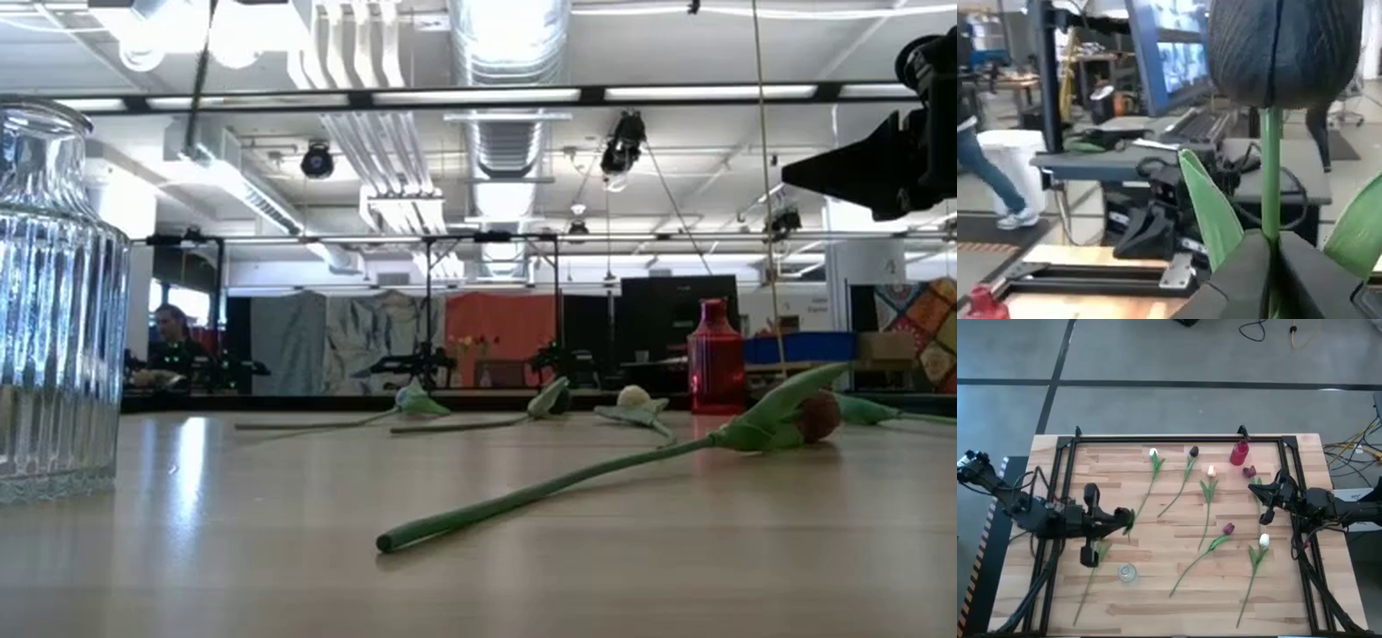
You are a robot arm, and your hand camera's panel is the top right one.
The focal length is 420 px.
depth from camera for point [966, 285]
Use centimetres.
247.6
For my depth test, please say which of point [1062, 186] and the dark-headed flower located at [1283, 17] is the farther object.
point [1062, 186]
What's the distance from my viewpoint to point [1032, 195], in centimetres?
329.8
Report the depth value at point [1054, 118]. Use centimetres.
120.0
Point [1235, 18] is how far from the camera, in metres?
0.087
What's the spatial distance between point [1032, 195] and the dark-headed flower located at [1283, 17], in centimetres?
338.8
